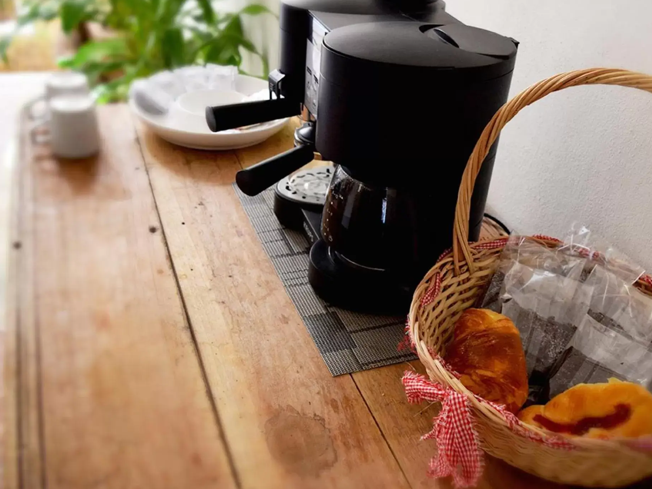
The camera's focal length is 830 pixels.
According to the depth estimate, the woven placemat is 85.0 centimeters from the camera.
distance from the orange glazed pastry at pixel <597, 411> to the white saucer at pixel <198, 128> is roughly 70.4 centimeters
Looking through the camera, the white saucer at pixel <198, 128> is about 112.6 centimeters away.
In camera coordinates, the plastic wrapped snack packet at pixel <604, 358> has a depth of 74.8 centimeters.
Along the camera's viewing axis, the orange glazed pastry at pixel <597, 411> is 66.2 centimeters out.
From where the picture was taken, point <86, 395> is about 74.6 centimeters away.
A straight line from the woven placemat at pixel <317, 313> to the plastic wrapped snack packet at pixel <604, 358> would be 29.2 centimeters long.
